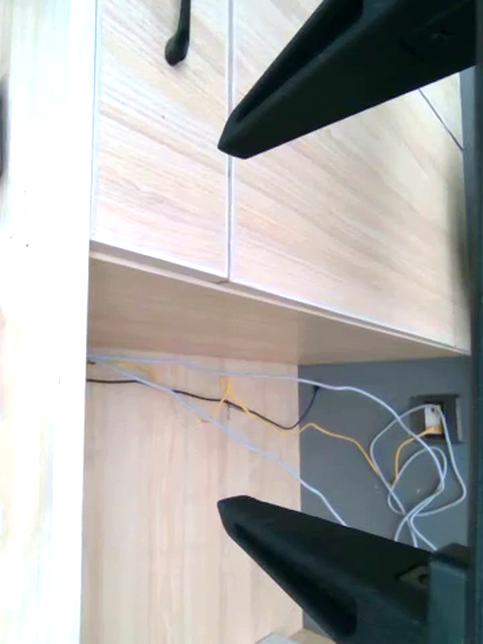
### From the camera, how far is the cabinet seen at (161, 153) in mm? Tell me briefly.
I'd estimate 332 mm.

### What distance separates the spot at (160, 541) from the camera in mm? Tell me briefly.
I'd say 866 mm.

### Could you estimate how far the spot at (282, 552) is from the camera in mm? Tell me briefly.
95 mm or so.

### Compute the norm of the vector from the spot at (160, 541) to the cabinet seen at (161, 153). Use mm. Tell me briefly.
roughly 785 mm

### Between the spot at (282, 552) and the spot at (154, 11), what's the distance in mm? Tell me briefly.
They're about 381 mm apart.

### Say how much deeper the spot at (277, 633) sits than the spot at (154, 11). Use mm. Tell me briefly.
It's 718 mm farther away.

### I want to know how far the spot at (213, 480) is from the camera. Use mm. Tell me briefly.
Looks like 987 mm.

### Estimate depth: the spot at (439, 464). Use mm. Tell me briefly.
Around 997 mm.

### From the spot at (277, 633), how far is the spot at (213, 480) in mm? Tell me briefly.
Close to 462 mm.

